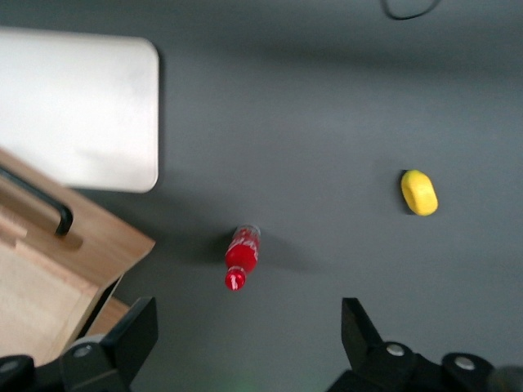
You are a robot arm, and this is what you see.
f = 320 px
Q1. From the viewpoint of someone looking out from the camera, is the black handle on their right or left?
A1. Left.

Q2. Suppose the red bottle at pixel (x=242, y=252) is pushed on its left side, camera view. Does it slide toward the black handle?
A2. No.

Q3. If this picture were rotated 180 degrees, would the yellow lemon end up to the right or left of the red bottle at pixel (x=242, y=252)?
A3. Left.

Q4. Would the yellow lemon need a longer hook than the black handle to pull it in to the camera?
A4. Yes.

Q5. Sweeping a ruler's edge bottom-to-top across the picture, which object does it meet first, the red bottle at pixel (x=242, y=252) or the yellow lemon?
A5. The red bottle.

